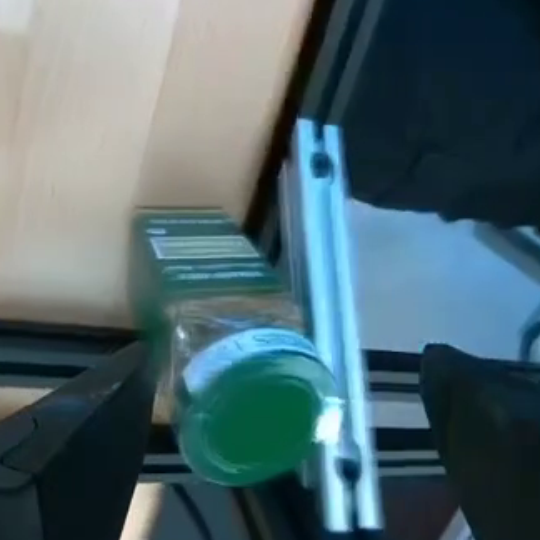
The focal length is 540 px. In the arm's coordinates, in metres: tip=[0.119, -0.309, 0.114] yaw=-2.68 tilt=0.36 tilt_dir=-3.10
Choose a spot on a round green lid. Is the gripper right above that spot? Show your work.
Round green lid: pixel (249, 420)
Spot straight below the gripper: (147, 180)
Error right in the picture ≈ 0.005 m
Error up in the picture ≈ -0.041 m
Picture right, in the arm's axes = (cos(yaw), sin(yaw)) = (cos(-2.68), sin(-2.68)) = (-0.895, -0.445)
Picture up, in the arm's axes = (-sin(yaw), cos(yaw)) = (0.445, -0.895)
Move = error right × picture right + error up × picture up = 0.005 × (-0.895, -0.445) + (-0.041) × (0.445, -0.895) = (-0.023, 0.034) m
Target = tip + move = (0.119, -0.309) + (-0.023, 0.034) = (0.096, -0.275) m
Distance to move = √((-0.023)² + 0.034²) = 0.041 m
Lined up (within 0.02 m)? 0.041 ≥ 0.02, so no
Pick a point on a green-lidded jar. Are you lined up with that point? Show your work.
Green-lidded jar: pixel (194, 315)
Spot straight below the gripper: (147, 180)
Error right in the picture ≈ -0.001 m
Error up in the picture ≈ -0.024 m
Picture right, in the arm's axes = (cos(yaw), sin(yaw)) = (cos(-2.68), sin(-2.68)) = (-0.895, -0.445)
Picture up, in the arm's axes = (-sin(yaw), cos(yaw)) = (0.445, -0.895)
Move = error right × picture right + error up × picture up = -0.001 × (-0.895, -0.445) + (-0.024) × (0.445, -0.895) = (-0.010, 0.022) m
Target = tip + move = (0.119, -0.309) + (-0.010, 0.022) = (0.109, -0.287) m
Distance to move = √((-0.010)² + 0.022²) = 0.024 m
Lined up (within 0.02 m)? 0.024 ≥ 0.02, so no
